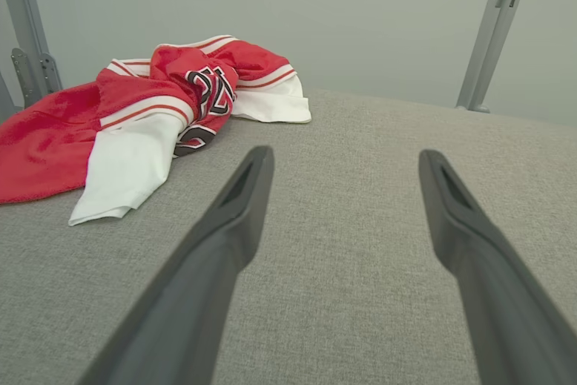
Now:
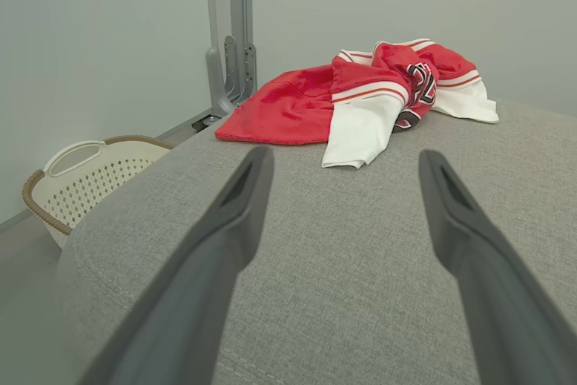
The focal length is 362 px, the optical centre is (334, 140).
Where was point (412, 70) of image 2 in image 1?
[192, 77]
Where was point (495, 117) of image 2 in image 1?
[308, 116]
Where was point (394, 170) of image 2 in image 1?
[174, 209]
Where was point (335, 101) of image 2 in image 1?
[103, 127]
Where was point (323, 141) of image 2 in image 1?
[78, 187]
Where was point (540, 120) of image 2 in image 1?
[356, 110]
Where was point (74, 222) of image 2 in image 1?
out of view
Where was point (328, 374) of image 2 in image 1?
out of view
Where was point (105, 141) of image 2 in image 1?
out of view
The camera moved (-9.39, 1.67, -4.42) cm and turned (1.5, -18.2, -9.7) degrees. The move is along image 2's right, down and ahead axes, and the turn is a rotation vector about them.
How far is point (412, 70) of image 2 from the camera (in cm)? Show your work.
Match in image 1: (192, 77)
Lens distortion: small
Without the rotation = (192, 77) rotated by (-1.5, 18.2, 9.7) degrees = (324, 78)
Disparity in x = 324 - 412 = -88 px
Pixels from centre = 324 - 334 = -10 px
Depth = (focal length * move right - pixels from centre * move ahead) / disparity = (362 * (-9.39) - (-10) * (-4.42)) / (-88) = (-3399.18 - 44.2) / (-88) = -3443.38 / (-88) = 39.1 cm
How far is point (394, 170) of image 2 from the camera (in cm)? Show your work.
Match in image 1: (174, 209)
Lens distortion: small
Without the rotation = (174, 209) rotated by (-1.5, 18.2, 9.7) degrees = (288, 196)
Disparity in x = 288 - 394 = -106 px
Pixels from centre = 288 - 334 = -46 px
Depth = (focal length * move right - pixels from centre * move ahead) / disparity = (362 * (-9.39) - (-46) * (-4.42)) / (-106) = (-3399.18 - 203.32) / (-106) = -3602.5 / (-106) = 34.0 cm
